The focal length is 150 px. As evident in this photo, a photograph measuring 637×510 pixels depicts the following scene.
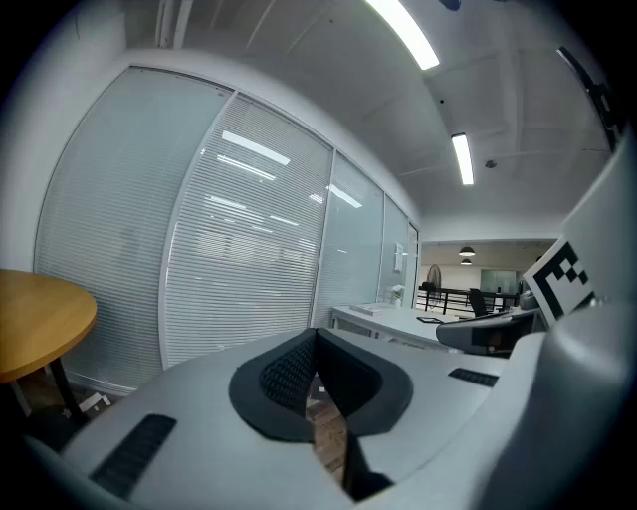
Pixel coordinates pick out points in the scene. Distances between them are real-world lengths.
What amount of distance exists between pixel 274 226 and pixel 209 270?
517mm

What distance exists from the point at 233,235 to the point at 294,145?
92.4cm

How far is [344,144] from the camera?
1514mm

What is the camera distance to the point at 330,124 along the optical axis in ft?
4.551

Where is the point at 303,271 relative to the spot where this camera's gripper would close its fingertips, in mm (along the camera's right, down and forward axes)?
(-102, 69, 1088)

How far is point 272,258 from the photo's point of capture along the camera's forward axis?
1.036m

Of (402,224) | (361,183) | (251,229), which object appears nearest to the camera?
(251,229)

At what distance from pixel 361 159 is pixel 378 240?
109.3cm

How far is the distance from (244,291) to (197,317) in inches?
13.19

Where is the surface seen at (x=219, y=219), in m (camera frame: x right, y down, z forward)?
(-0.584, -0.226, 0.818)

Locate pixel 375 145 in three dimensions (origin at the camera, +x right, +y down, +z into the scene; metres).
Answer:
(0.973, -1.763, 1.975)

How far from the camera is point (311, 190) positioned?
123.4 cm

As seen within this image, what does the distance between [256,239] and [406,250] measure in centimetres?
266.6

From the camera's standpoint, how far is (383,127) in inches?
77.98

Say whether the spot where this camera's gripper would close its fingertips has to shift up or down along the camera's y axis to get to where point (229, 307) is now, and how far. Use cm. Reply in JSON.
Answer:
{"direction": "down", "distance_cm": 27.2}

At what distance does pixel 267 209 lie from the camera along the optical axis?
1.006 m

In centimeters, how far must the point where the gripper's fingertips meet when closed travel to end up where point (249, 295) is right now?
95.9

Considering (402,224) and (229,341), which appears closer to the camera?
(229,341)

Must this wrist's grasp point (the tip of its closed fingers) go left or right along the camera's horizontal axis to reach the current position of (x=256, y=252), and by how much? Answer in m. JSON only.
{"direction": "left", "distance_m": 0.399}

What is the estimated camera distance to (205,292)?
2.517ft

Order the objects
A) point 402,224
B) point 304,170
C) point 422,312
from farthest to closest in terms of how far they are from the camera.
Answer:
1. point 402,224
2. point 422,312
3. point 304,170

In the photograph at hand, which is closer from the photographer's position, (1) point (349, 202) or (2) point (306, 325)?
(2) point (306, 325)

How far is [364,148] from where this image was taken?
1.772 m

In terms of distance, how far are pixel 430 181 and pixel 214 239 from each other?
166.41 inches

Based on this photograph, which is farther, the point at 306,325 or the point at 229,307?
the point at 306,325

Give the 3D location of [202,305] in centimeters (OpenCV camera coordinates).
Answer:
(-67.1, 29.4, 75.2)

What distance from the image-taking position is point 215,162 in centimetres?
76.9
